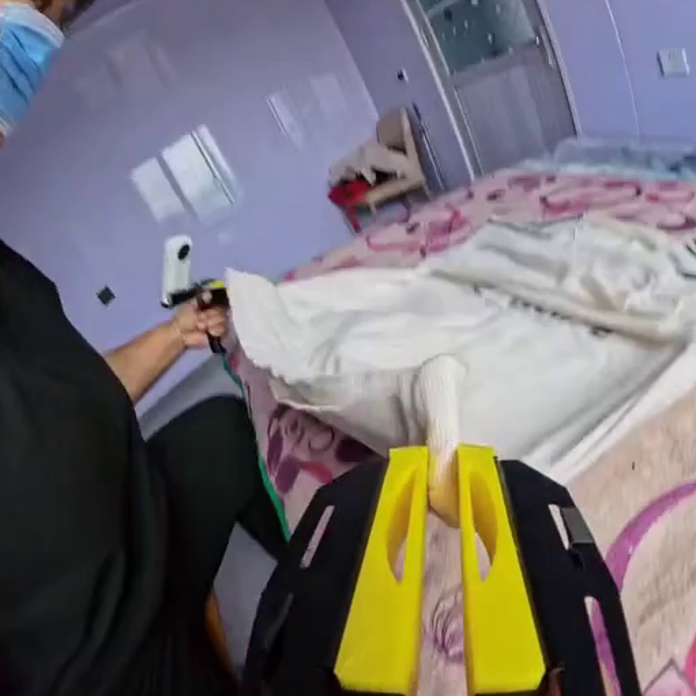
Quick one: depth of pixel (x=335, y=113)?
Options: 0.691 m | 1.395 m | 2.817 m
2.817 m
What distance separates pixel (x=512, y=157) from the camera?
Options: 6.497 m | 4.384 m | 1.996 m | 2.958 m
1.996 m
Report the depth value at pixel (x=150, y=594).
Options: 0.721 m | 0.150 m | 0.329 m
0.329 m
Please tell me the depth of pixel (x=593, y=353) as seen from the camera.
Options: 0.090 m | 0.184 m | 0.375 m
0.375 m
